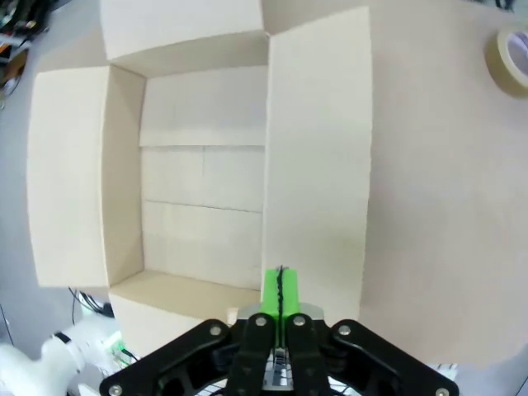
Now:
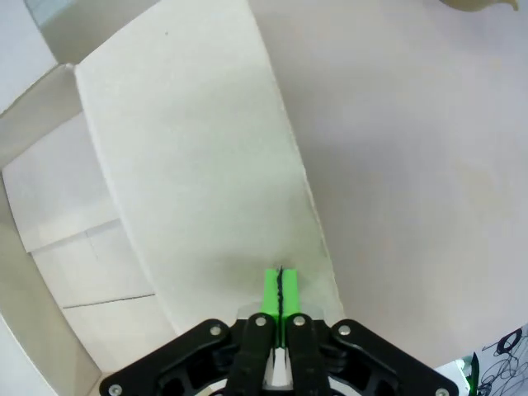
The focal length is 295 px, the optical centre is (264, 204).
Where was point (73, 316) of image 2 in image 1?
[153, 210]
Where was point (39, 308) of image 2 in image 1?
[128, 190]
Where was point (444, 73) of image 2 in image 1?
[485, 132]
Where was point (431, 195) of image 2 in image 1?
[452, 211]
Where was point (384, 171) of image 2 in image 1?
[426, 181]
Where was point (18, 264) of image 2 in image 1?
[130, 150]
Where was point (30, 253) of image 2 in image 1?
[141, 147]
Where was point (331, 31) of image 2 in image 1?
[420, 82]
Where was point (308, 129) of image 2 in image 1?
[387, 136]
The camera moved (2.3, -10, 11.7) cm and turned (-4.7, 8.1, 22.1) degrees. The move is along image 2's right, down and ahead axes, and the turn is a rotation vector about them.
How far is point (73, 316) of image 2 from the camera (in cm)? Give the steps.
In image 1: (153, 210)
Lens distortion: too large to triangulate
Estimated depth ≈ 33.2 cm
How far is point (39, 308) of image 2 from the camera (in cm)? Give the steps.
In image 1: (128, 190)
Lens distortion: too large to triangulate
Estimated depth ≈ 29.5 cm
